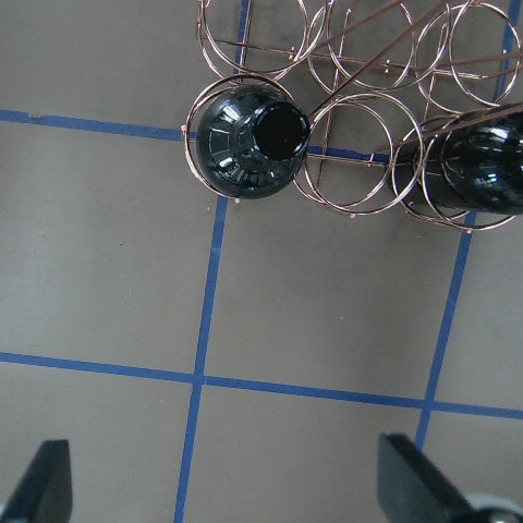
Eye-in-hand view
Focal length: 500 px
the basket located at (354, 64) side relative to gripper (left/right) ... Right.
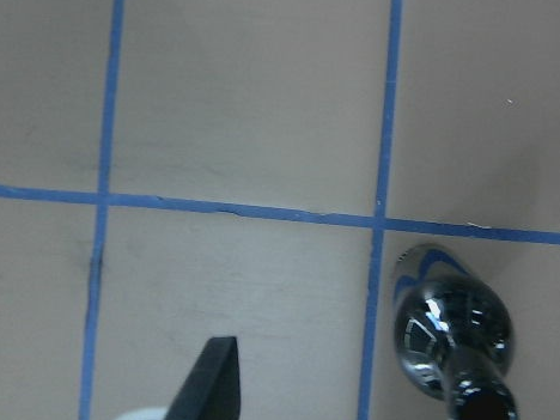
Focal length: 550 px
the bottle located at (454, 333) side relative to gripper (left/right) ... Right.
